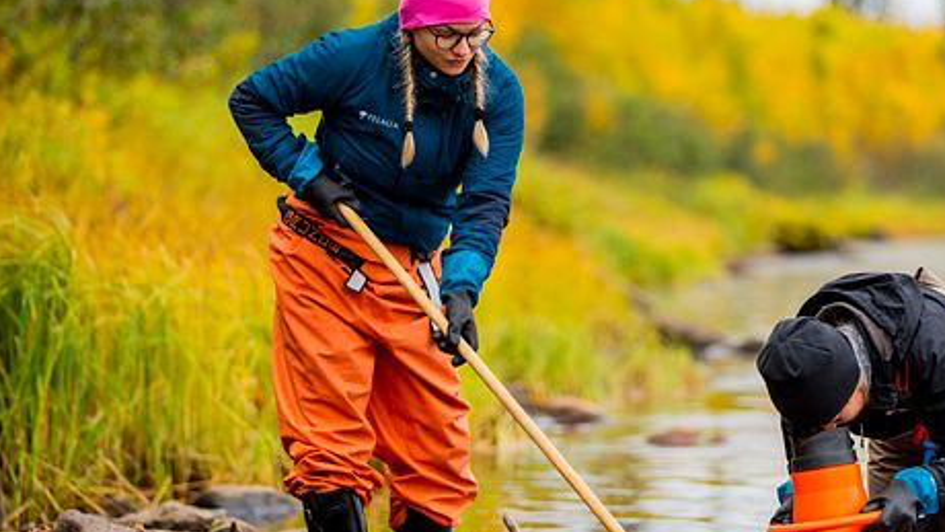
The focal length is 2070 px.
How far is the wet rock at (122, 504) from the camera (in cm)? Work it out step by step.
Edges: (100, 503), (144, 503)
True span ≈ 19.1 cm
Span in the image = 144 - 100 = 44 px
Depth = focal length · true span / span in the image = 2070 · 19.1 / 44 = 898.6 cm
